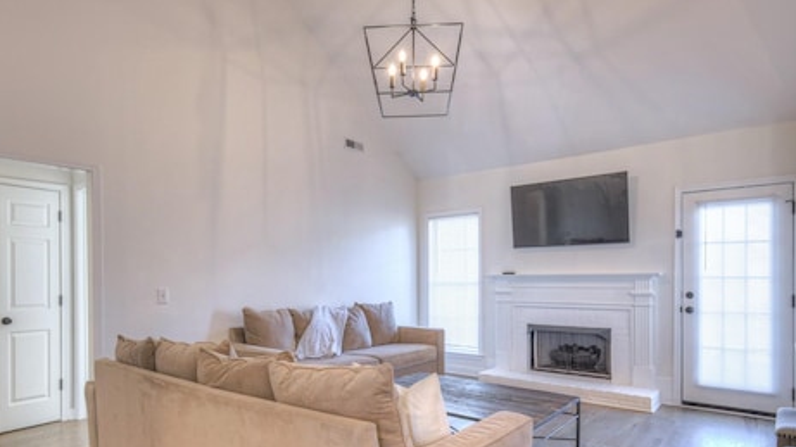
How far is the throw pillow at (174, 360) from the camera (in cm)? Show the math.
Opposite edges: (154, 356), (196, 363)
Real size ~ 20.8 cm
Size in pixels = sqrt((196 - 154)**2 + (363 - 356)**2) = 43 px
Focal length ~ 500 px
Distance from the camera = focal length * real size / size in pixels = 500 * 20.8 / 43 = 241.9 cm
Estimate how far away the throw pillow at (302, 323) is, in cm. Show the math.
Opposite edges: (296, 308), (296, 342)
Real size ~ 32.7 cm
Size in pixels = 342 - 308 = 34 px
Distance from the camera = focal length * real size / size in pixels = 500 * 32.7 / 34 = 480.9 cm
